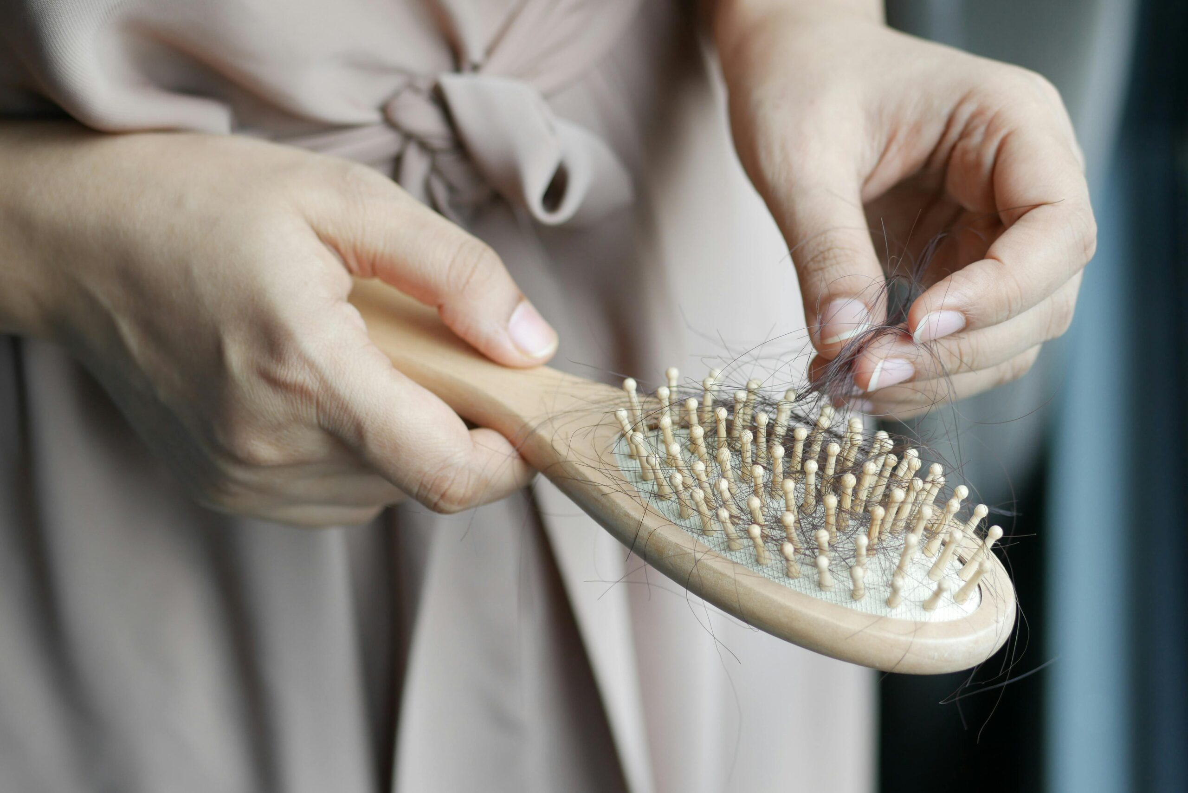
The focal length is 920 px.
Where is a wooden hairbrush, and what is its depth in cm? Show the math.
Location: (740, 499)
Opposite edges: (351, 300), (1011, 623)
Size in the image = √((1011 − 351)² + (623 − 300)²) = 735 px
Real size ≈ 17.0 cm
Distance from the camera = focal length × real size / size in the image = 920 × 17.0 / 735 = 21.3 cm
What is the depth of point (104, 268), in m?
0.235
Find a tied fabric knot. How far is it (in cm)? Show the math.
Location: (500, 150)
Opposite edges: (384, 112), (633, 195)
Size in the image = √((633 − 384)² + (195 − 112)²) = 262 px
Real size ≈ 7.5 cm
Distance from the camera = focal length × real size / size in the image = 920 × 7.5 / 262 = 26.3 cm
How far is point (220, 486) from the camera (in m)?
0.246
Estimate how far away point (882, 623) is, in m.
0.193
